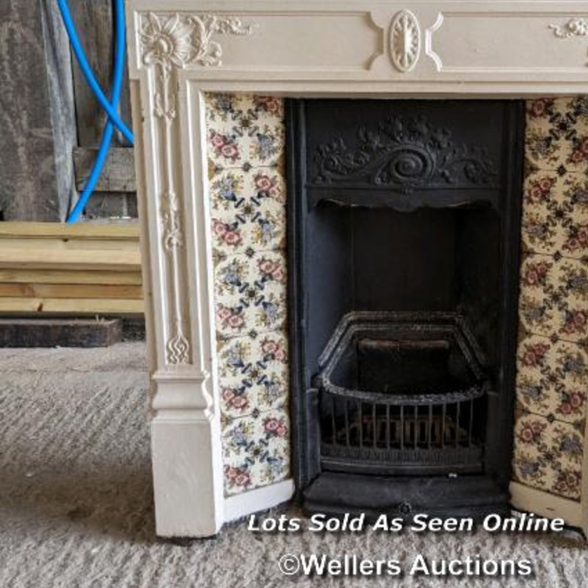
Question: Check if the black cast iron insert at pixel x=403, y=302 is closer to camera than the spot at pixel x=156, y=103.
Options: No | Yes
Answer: No

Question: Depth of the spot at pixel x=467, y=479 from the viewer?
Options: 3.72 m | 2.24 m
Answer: 2.24 m

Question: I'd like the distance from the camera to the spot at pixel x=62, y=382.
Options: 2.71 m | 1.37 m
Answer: 2.71 m

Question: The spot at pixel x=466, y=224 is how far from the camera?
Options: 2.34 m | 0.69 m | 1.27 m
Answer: 2.34 m

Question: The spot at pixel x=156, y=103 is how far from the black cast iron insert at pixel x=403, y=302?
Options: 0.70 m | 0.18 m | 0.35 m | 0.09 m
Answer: 0.70 m

